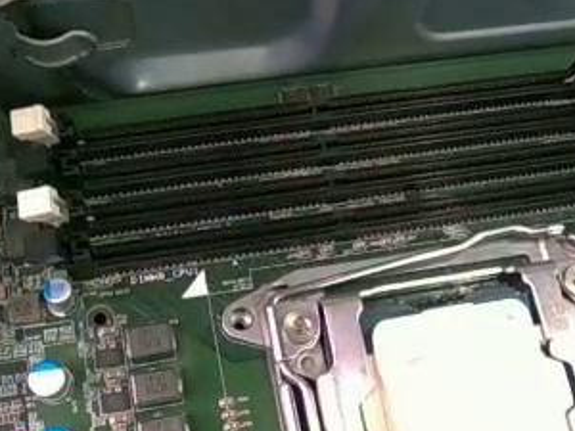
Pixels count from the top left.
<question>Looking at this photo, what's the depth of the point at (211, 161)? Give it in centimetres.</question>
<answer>Estimated at 18.9 cm.</answer>
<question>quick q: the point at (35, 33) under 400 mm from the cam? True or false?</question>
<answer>True.</answer>
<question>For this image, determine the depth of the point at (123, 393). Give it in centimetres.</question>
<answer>The camera is 16.6 cm from the point at (123, 393).</answer>
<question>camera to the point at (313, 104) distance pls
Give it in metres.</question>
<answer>Looks like 0.198 m.</answer>
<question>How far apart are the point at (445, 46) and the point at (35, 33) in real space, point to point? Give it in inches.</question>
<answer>4.1 in</answer>
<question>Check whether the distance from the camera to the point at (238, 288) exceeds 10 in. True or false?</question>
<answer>False.</answer>
